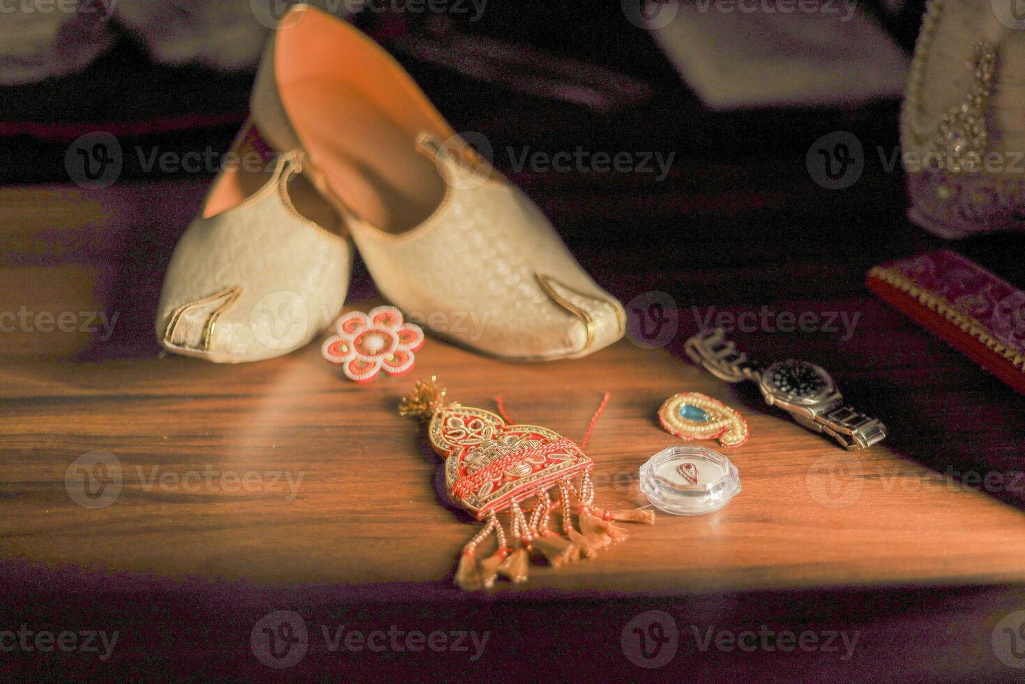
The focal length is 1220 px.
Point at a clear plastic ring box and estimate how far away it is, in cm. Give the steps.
Position in the image: (689, 480)
Edges: (641, 479), (739, 482)
Span in the image = √((739 - 641)² + (482 - 479)²) = 98 px
Physical span ≈ 4.4 cm
Distance = focal length · physical span / span in the image = 1220 · 4.4 / 98 = 54.8 cm
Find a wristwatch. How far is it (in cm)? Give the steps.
Position in the image: (788, 390)
Edges: (690, 338), (883, 439)
Span in the image = √((883 - 690)² + (439 - 338)²) = 218 px
Physical span ≈ 10.4 cm
Distance = focal length · physical span / span in the image = 1220 · 10.4 / 218 = 58.2 cm
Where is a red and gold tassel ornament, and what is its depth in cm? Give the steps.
Position in the image: (514, 484)
Edges: (409, 393), (591, 556)
Span in the image = √((591 - 409)² + (556 - 393)²) = 244 px
Physical span ≈ 10.8 cm
Distance = focal length · physical span / span in the image = 1220 · 10.8 / 244 = 54.0 cm
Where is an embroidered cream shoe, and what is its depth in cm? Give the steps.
Position in the image: (255, 264)
Edges: (210, 360), (300, 155)
Span in the image = √((300 - 210)² + (360 - 155)²) = 224 px
Physical span ≈ 11.4 cm
Distance = focal length · physical span / span in the image = 1220 · 11.4 / 224 = 62.1 cm
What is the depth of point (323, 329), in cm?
64.1
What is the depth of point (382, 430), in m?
0.59
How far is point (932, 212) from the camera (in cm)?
70.5
